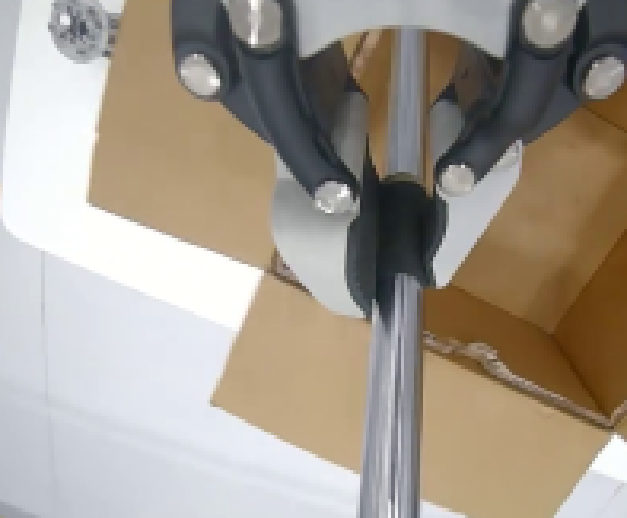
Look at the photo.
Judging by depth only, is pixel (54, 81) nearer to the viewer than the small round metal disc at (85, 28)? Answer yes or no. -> no
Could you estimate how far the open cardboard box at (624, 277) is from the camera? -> The open cardboard box at (624, 277) lies at roughly 336 mm from the camera.
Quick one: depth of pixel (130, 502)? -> The depth at pixel (130, 502) is 1623 mm.
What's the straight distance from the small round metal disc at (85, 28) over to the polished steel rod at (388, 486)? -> Going straight from the small round metal disc at (85, 28) to the polished steel rod at (388, 486) covers 454 mm.
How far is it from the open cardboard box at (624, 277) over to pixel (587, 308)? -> The estimated distance from pixel (587, 308) to the open cardboard box at (624, 277) is 50 mm.
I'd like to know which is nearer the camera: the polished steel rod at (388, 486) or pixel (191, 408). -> In the comparison between the polished steel rod at (388, 486) and pixel (191, 408), the closer to the camera is the polished steel rod at (388, 486).
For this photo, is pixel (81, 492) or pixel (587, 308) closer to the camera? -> Depth-wise, of pixel (81, 492) and pixel (587, 308), the nearer is pixel (587, 308).
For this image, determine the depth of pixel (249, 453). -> The image puts pixel (249, 453) at a depth of 1383 mm.
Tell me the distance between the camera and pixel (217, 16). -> Relative to the camera, pixel (217, 16) sits at a depth of 76 mm.
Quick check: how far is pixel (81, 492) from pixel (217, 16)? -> A straight line from pixel (81, 492) to pixel (217, 16) would be 2124 mm long.
